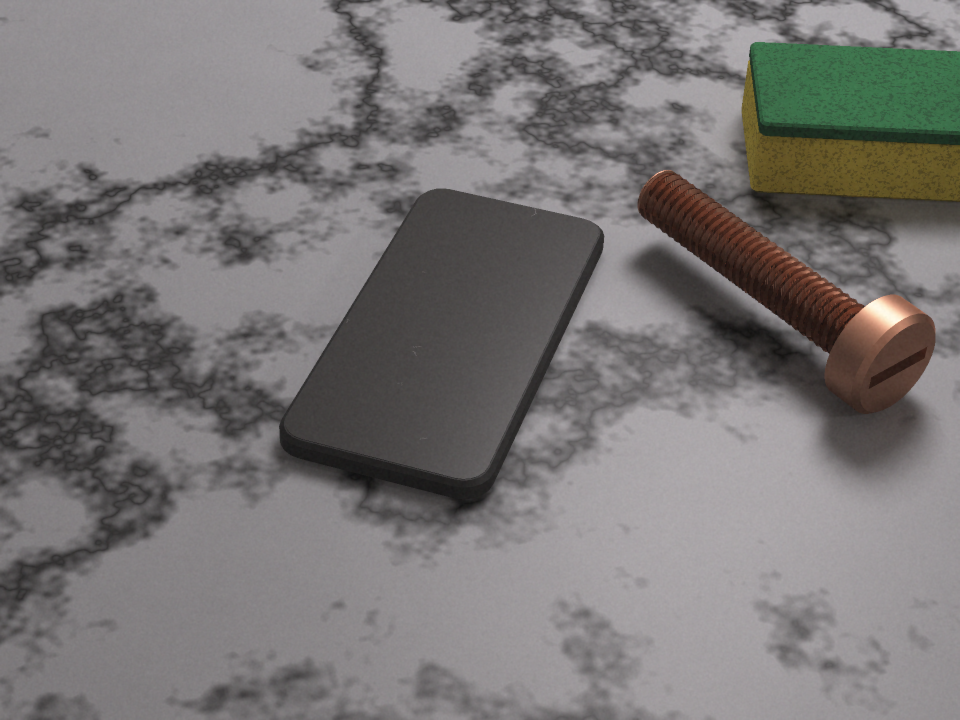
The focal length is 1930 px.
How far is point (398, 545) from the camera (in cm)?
57.5
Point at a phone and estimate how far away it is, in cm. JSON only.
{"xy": [445, 344], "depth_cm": 63.4}
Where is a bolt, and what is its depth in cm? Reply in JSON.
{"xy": [834, 321], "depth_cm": 62.2}
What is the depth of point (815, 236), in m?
0.699
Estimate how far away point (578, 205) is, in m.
0.709
